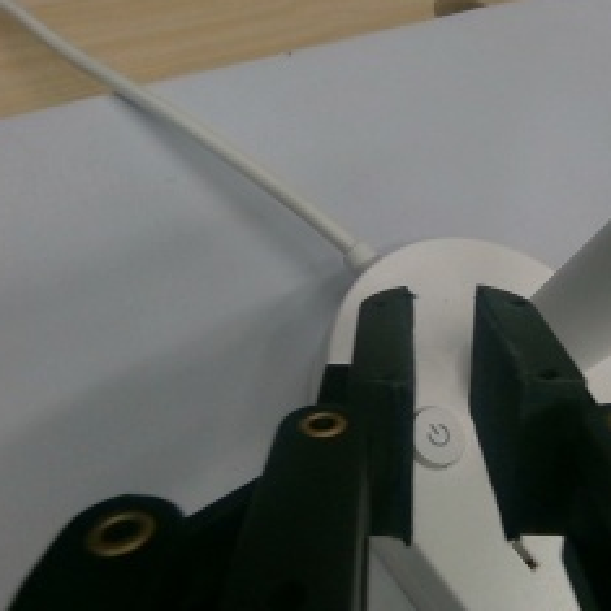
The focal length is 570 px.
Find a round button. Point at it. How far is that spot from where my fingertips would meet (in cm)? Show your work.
Where the fingertips would meet: pixel (438, 336), depth ≈ 11.4 cm
Round button: pixel (438, 435), depth ≈ 14.6 cm
Ahead = object depth - fingertip depth = 14.6 - 11.4 = 3.2 cm
Right of the fingertips ≈ 0.3 cm
Down from the fingertips ≈ 2.8 cm
Total distance = sqrt(ahead^2 + right^2 + down^2) = sqrt(3.2^2 + 0.3^2 + 2.8^2) = 4.3 cm
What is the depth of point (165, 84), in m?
0.22
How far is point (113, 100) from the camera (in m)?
0.21
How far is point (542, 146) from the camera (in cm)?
27.7
